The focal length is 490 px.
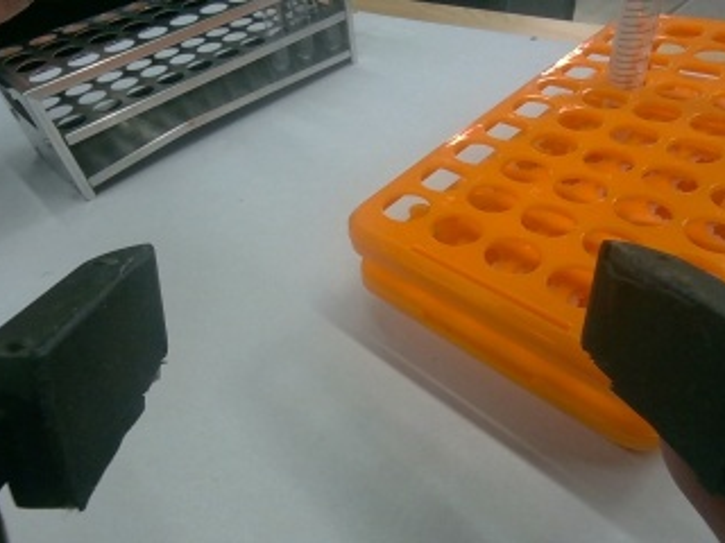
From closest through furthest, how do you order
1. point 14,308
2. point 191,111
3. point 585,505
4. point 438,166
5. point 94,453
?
point 94,453, point 585,505, point 438,166, point 14,308, point 191,111

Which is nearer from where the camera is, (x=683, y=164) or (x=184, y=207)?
(x=683, y=164)

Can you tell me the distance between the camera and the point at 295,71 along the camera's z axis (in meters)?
0.38

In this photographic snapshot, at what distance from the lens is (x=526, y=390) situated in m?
0.18

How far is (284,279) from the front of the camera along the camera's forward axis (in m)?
0.24

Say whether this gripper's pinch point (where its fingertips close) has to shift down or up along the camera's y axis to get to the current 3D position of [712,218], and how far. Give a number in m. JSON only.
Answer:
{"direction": "up", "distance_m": 0.024}

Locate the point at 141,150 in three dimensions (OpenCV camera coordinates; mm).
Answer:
(-145, -80, 316)

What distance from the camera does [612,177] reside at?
186 millimetres

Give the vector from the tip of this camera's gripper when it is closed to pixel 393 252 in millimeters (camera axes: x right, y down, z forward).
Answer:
(7, -13, 60)

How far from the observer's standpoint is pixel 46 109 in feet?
0.95

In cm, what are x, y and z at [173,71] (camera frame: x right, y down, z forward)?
(-12.8, -13.5, 32.5)

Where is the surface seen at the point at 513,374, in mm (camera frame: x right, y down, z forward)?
(51, 35, 169)

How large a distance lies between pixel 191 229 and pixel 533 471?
208 mm

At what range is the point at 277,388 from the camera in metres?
0.19

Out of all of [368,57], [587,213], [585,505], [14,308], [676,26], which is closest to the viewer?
[585,505]

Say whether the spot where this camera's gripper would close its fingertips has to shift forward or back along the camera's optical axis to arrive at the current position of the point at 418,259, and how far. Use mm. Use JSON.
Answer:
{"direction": "forward", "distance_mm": 55}

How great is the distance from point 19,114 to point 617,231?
0.35 m

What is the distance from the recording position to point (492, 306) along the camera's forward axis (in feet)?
0.50

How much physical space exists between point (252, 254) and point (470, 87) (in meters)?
0.21

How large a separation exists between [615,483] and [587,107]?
0.16 meters

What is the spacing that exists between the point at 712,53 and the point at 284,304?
0.24 metres

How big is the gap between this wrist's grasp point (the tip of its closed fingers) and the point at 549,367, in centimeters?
7.1

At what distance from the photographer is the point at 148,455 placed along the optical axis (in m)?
0.18

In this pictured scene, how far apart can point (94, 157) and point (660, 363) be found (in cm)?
32.4

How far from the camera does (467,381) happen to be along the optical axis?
18.7 cm

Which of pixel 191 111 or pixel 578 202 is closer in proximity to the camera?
pixel 578 202

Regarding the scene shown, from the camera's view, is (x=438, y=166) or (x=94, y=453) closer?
(x=94, y=453)
